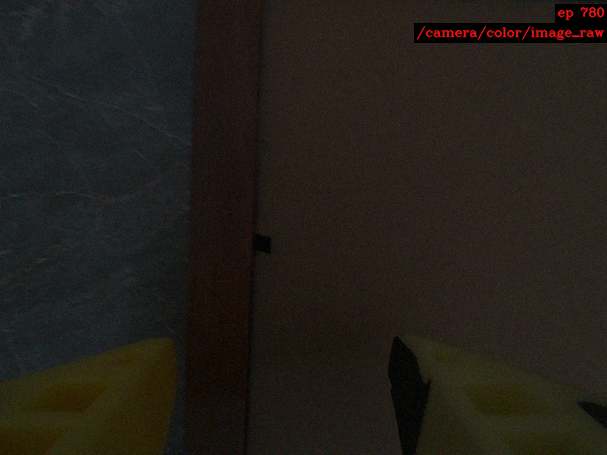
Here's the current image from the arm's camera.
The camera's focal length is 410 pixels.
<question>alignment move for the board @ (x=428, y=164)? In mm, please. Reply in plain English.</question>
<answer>Move 40 mm to the right and 33 mm up to align with the board @ (x=428, y=164).</answer>
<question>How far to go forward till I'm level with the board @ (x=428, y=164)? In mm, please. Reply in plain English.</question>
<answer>39 mm.</answer>
